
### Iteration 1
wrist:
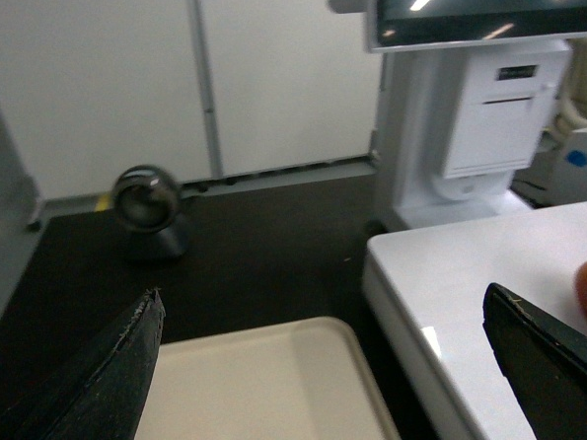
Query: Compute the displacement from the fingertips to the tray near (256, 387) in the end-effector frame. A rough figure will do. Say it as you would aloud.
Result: left by one inch, down by eleven inches, forward by seven inches

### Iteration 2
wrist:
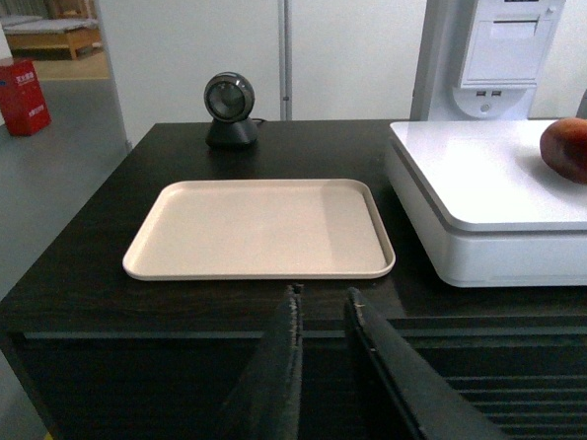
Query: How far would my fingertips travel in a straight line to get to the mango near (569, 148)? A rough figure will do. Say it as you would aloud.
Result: sixteen inches
